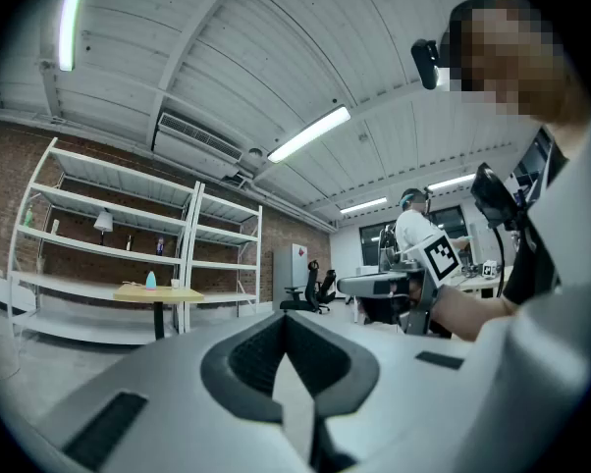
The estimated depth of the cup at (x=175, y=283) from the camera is 99 cm.
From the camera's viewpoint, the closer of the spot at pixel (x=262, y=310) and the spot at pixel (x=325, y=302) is the spot at pixel (x=262, y=310).
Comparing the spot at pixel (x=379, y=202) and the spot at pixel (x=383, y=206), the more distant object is the spot at pixel (x=383, y=206).
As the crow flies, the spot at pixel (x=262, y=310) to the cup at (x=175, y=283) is 203 cm.
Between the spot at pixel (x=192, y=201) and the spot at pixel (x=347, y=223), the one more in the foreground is the spot at pixel (x=192, y=201).
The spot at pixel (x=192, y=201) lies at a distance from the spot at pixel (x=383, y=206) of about 504 cm.
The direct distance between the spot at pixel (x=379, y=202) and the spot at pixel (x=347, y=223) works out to 214 cm.
